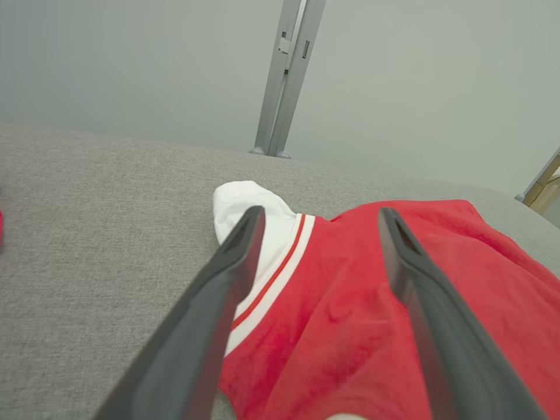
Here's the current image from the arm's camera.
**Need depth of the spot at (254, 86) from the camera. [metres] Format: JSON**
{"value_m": 0.612}

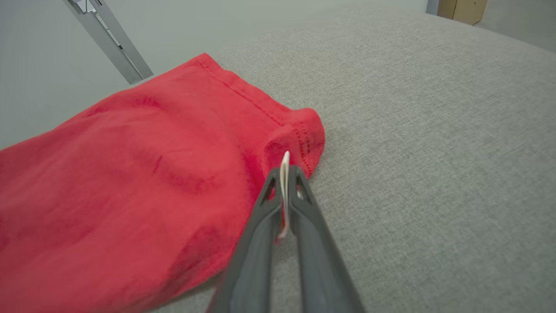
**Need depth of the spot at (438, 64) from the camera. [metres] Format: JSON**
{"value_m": 0.184}

